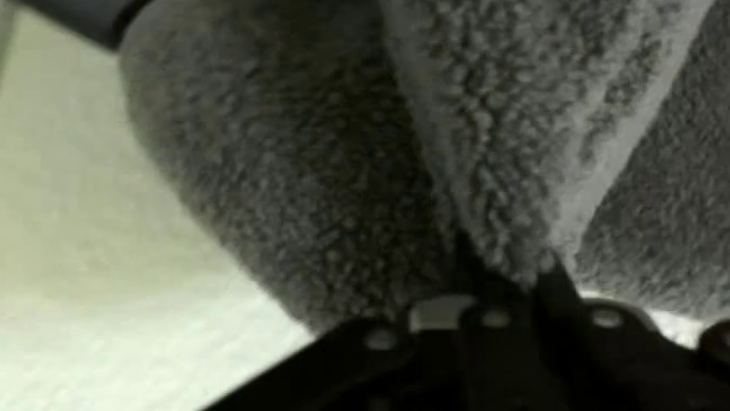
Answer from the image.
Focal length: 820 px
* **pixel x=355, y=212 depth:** 15.7 cm
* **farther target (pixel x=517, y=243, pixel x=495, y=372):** Pixel x=517, y=243
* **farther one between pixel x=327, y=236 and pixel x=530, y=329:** Pixel x=327, y=236
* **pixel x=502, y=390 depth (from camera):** 10.2 cm
